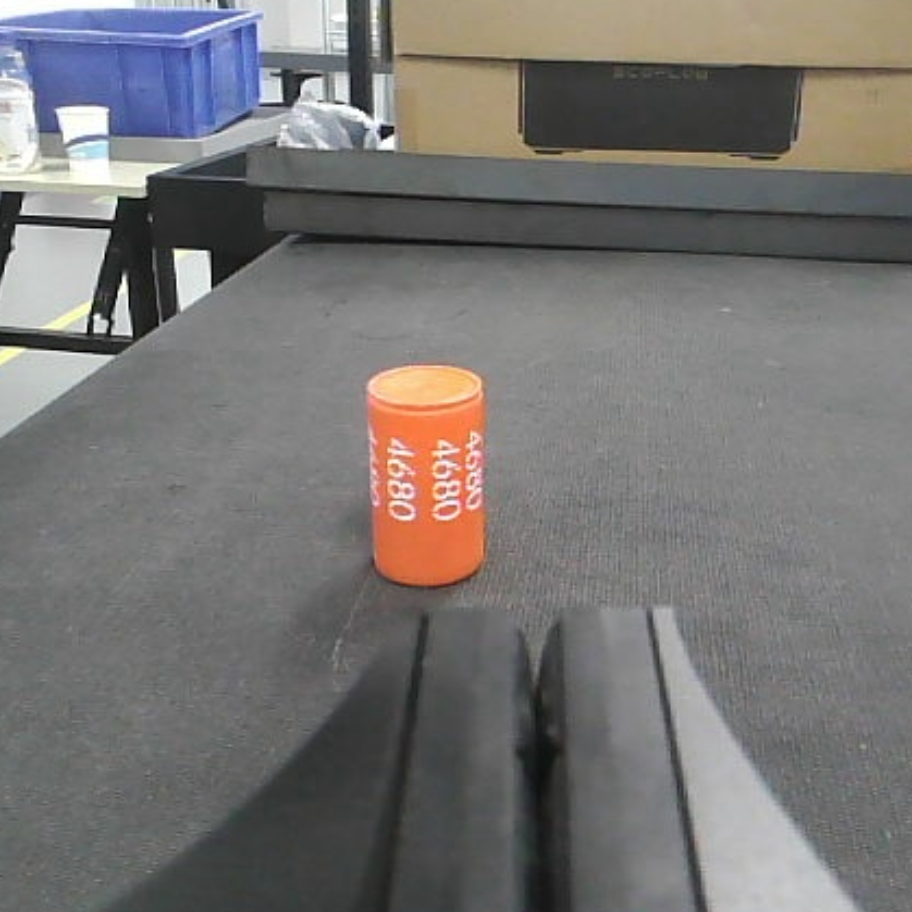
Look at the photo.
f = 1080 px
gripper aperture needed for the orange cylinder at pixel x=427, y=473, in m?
0.045m

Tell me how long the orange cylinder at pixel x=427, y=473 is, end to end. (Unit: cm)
8.9cm

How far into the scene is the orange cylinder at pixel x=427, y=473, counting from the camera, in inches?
16.4in

